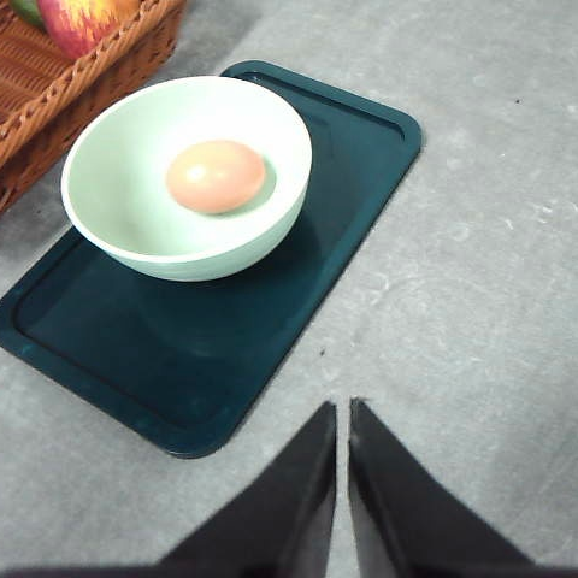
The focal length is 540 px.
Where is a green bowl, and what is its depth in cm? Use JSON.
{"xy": [118, 204], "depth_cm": 32.8}
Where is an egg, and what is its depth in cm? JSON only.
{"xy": [214, 177], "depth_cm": 31.6}
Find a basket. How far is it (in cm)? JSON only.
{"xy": [9, 69], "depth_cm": 42.0}
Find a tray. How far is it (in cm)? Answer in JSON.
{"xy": [175, 358], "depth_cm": 30.3}
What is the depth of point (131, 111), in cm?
32.7
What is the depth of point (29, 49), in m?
0.431
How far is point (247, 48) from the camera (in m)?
0.440
